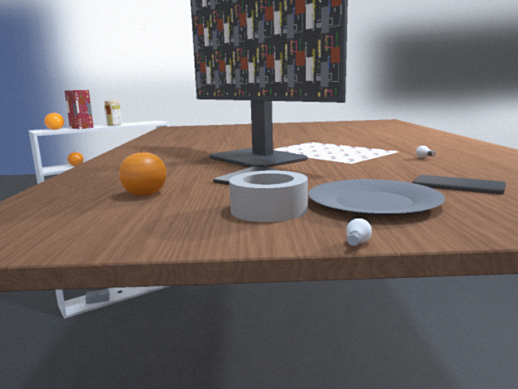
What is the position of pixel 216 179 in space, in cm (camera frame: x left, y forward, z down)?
(8.2, 80.9, -2.9)

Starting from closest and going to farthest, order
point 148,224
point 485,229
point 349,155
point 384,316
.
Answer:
point 485,229 → point 148,224 → point 349,155 → point 384,316

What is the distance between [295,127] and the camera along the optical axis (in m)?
1.761

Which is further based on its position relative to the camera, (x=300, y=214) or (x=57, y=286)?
(x=300, y=214)

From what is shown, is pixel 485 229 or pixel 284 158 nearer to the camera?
pixel 485 229

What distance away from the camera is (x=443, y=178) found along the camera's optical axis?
2.489ft

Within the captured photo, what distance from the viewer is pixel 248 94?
1033mm

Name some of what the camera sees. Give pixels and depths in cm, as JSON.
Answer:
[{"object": "plate", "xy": [376, 196], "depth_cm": 67.2}, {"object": "monitor", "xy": [269, 61], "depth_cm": 95.2}]

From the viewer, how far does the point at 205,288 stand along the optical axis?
221.5cm

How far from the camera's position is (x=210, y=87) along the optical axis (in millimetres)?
1169

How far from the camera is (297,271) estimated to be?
46.3 cm

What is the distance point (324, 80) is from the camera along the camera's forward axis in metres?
0.830

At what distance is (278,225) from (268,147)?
506mm

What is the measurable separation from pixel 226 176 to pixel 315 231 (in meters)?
0.337

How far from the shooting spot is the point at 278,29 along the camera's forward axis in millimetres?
907

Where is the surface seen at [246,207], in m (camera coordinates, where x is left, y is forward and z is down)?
(0.017, 0.581, 0.017)

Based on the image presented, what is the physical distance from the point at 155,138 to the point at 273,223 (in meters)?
1.058

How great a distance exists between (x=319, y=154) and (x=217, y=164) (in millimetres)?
275
